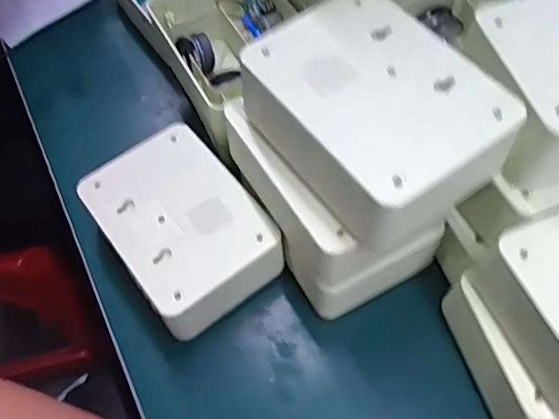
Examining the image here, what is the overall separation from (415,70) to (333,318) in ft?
0.634

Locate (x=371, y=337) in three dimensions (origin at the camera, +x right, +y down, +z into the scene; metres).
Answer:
(0.071, 0.098, 0.417)

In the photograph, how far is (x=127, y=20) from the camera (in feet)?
1.858

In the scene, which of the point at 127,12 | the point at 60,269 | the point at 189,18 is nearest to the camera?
the point at 189,18

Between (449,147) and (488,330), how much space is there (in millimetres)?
131

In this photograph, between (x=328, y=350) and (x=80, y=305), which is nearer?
(x=328, y=350)

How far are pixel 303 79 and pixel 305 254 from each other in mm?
133

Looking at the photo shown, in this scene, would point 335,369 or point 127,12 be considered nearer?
point 335,369

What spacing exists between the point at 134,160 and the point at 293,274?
0.155 m

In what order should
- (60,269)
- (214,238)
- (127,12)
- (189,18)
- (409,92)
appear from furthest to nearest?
(60,269)
(127,12)
(189,18)
(214,238)
(409,92)

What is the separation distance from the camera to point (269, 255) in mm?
387

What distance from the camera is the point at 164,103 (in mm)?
507

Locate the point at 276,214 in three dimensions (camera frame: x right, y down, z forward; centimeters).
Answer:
(-0.2, 0.4, 38.2)

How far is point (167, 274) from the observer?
14.69 inches

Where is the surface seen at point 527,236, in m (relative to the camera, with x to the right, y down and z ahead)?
(0.144, 0.016, 0.319)

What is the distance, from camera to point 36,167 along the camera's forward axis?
0.606 m

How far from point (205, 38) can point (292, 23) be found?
0.143 meters

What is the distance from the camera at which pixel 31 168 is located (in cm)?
60.6

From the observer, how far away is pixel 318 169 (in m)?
0.305

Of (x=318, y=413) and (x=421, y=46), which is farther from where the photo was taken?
(x=318, y=413)

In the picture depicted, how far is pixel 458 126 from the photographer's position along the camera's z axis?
0.987 feet

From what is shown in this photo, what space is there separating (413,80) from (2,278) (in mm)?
685

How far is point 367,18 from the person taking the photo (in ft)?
1.071
